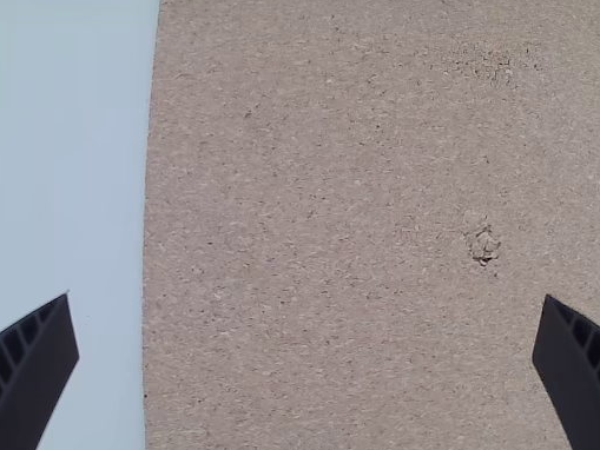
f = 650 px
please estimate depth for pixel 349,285 0.222m or so.
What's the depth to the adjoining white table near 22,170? It's roughly 0.228m from the lens.
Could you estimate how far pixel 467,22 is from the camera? 0.235m from the camera.
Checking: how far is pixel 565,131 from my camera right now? Approximately 0.231m.
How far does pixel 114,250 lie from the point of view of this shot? The depth is 0.225m.
